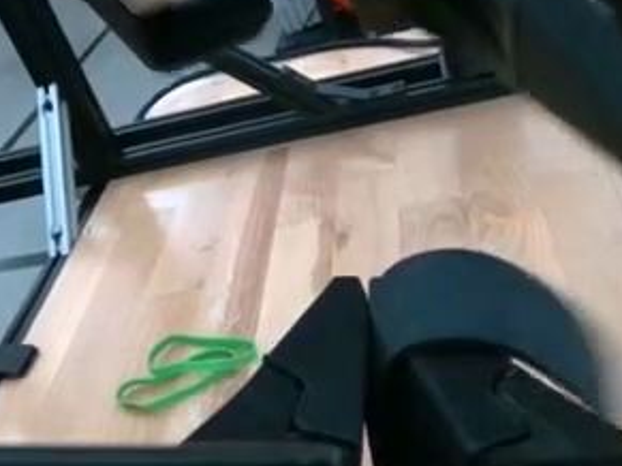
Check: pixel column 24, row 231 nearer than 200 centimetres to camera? No.
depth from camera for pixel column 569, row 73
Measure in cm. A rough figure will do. 11
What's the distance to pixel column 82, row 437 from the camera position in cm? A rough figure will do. 40
